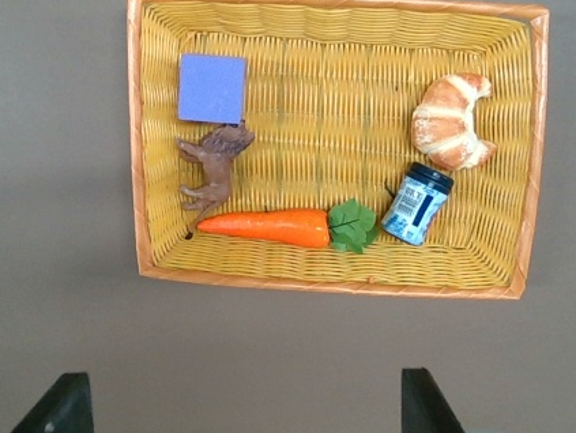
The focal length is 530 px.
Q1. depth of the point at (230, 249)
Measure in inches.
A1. 22.1in

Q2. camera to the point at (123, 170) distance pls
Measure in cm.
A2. 57.4cm

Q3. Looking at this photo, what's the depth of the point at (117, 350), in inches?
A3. 24.4in

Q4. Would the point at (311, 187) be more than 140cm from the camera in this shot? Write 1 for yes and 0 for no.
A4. 0

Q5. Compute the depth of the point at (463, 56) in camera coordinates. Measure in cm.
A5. 53.3cm

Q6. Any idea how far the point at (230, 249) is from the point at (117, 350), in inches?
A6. 7.6in

